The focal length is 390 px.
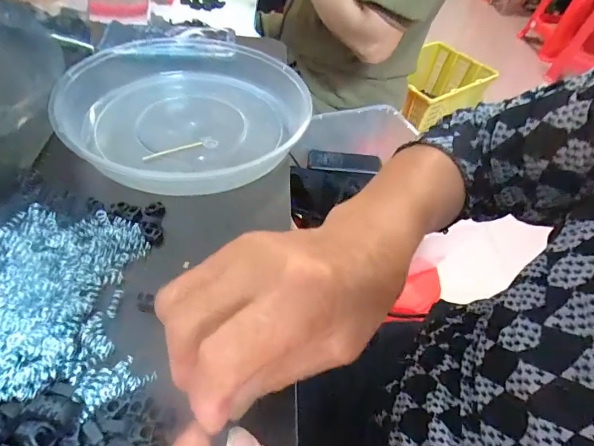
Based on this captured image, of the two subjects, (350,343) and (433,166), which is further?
(433,166)

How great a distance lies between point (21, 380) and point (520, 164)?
0.329 meters

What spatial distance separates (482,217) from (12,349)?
0.361m

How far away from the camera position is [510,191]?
0.290 metres

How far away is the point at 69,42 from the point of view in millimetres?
456

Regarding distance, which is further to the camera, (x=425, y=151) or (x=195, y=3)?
(x=195, y=3)

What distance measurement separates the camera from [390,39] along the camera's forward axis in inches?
25.99

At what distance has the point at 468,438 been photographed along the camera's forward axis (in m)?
0.240

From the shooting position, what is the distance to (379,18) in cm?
62.8

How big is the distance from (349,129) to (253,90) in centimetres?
32.2

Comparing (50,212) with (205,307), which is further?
(50,212)

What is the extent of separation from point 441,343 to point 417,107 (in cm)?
142.2

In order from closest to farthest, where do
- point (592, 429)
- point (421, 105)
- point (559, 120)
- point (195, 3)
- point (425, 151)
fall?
point (592, 429) → point (559, 120) → point (425, 151) → point (195, 3) → point (421, 105)

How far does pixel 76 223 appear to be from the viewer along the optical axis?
0.945ft

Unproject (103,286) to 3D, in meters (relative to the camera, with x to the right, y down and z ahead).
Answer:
(-0.132, 0.043, 0.263)

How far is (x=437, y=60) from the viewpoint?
180.1 cm

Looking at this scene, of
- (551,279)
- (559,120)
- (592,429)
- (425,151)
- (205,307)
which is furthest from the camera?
(425,151)

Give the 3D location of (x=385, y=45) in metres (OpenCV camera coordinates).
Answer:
(0.154, -0.308, 0.673)

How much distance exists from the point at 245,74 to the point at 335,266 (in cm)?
37.3

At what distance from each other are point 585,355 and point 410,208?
10.9cm

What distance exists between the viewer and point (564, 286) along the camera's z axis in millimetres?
205

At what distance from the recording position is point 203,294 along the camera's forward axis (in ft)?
0.523

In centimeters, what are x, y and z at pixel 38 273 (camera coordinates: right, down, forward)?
(-17.0, 3.3, 25.4)
